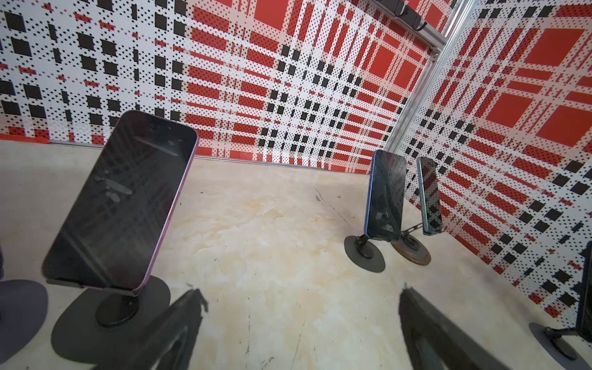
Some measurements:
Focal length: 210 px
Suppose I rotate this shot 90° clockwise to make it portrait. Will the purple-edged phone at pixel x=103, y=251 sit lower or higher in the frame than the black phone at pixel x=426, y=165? higher
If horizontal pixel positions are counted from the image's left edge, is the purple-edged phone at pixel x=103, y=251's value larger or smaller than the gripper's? smaller
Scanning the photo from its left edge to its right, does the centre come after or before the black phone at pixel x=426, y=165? before
